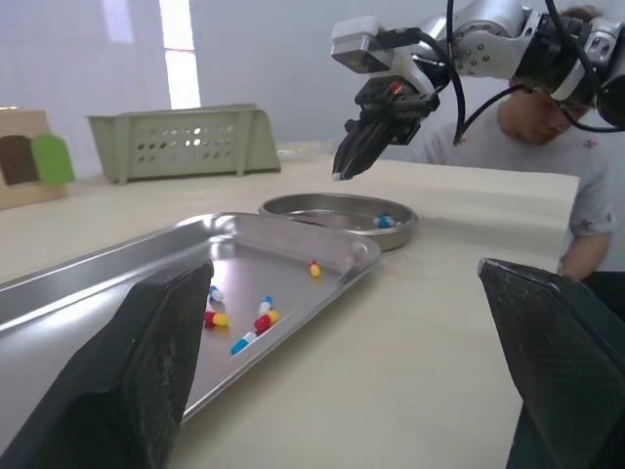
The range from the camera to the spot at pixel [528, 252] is 14.1 inches.
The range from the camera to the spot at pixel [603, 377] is 2.4 inches.
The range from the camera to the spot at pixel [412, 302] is 10.9 inches.
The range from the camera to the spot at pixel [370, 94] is 14.6 inches.
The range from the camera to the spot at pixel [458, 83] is 14.8 inches.
